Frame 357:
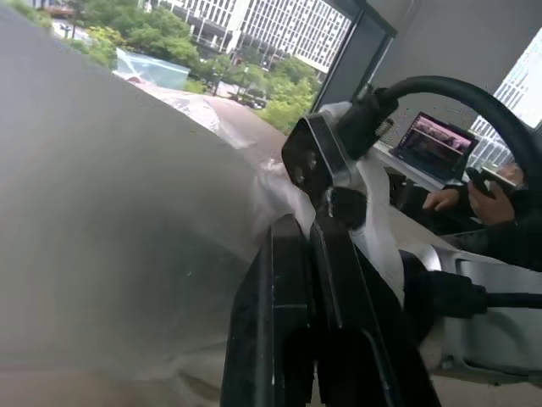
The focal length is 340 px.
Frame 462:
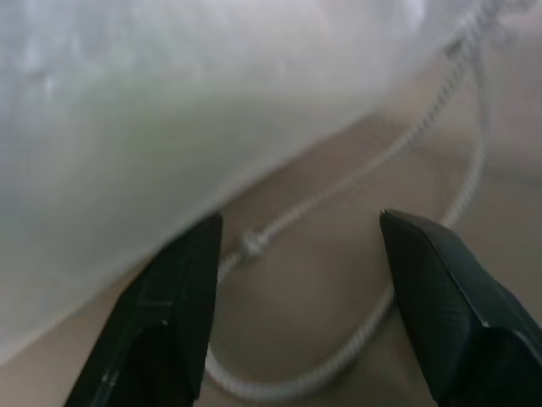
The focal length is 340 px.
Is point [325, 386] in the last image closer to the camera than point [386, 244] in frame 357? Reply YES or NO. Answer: YES
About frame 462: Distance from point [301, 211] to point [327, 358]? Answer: 4.3 cm
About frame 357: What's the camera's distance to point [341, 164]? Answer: 11.7 cm
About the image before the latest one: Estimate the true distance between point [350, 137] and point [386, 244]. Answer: 4.1 cm
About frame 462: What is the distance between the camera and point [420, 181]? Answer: 10.4 cm
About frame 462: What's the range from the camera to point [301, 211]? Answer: 10.5 cm
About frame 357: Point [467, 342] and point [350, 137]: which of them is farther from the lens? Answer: point [467, 342]
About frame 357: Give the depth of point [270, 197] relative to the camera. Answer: 10.7 cm
